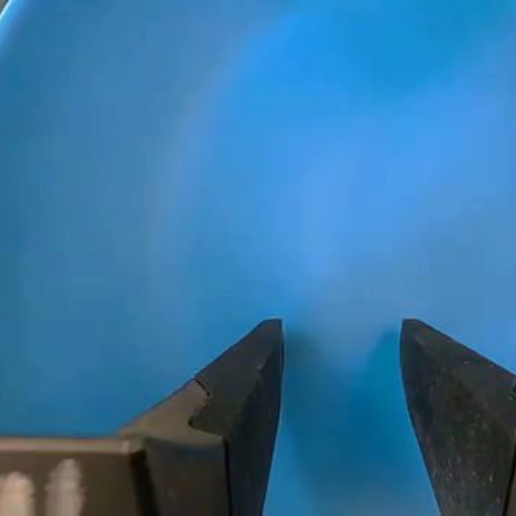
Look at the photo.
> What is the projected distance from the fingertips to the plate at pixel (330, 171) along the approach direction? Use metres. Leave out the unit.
0.025
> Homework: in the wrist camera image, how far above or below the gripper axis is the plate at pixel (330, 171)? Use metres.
up 0.036
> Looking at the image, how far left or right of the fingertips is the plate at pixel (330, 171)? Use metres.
left 0.004
